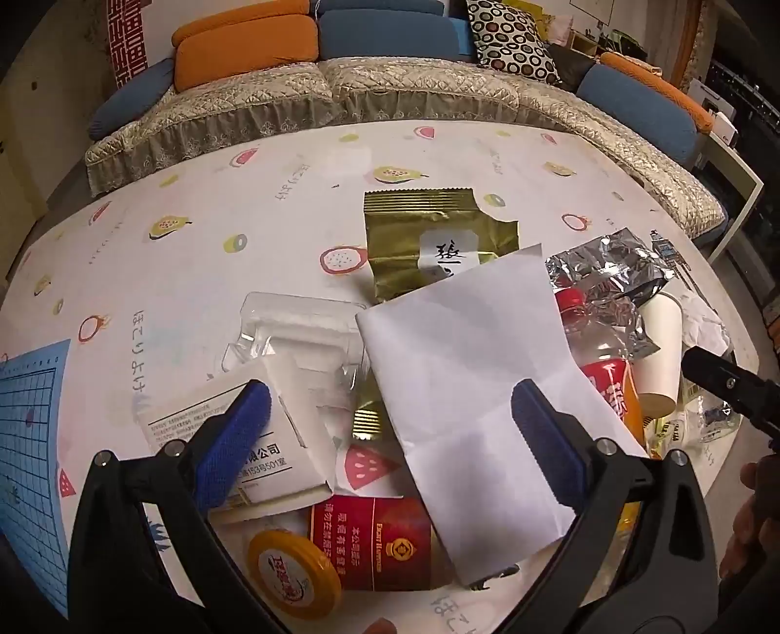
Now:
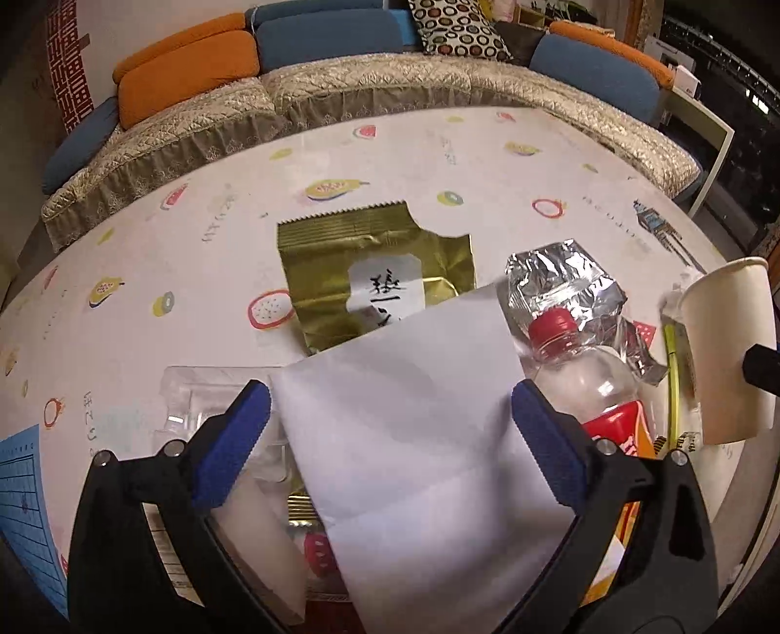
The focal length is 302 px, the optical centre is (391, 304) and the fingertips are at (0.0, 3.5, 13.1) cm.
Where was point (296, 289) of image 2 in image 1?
[374, 247]
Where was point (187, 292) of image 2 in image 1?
[259, 237]
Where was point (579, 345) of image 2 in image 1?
[586, 315]
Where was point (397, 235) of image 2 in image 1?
[462, 214]
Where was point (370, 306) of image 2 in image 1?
[437, 265]
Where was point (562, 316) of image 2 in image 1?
[576, 294]
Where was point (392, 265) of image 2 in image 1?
[455, 237]
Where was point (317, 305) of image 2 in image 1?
[390, 262]
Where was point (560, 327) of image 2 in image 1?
[573, 301]
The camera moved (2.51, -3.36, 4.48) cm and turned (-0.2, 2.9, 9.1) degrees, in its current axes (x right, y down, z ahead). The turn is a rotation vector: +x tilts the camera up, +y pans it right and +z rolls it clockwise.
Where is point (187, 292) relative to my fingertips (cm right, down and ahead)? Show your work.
Same point in image 1: (259, 237)
Lens distortion: too large to triangulate
Depth by eye ≈ 20.9 cm
Right of the camera ≈ -17.0 cm
Down from the camera ≈ -1.0 cm
From the fingertips = (right, down, depth) − fingertips = (-17.0, -1.0, 20.9) − (0.0, 3.5, 13.1) = (-17.0, -4.5, 7.8) cm
Would the fingertips close on that exact spot? no
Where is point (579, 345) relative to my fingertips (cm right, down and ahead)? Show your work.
Same point in image 1: (586, 315)
Lens distortion: too large to triangulate
Depth by eye ≈ 13.6 cm
Right of the camera ≈ 10.0 cm
Down from the camera ≈ 2.1 cm
From the fingertips = (right, down, depth) − fingertips = (10.0, 2.1, 13.6) − (0.0, 3.5, 13.1) = (10.0, -1.4, 0.5) cm
Would the fingertips close on that exact spot? no
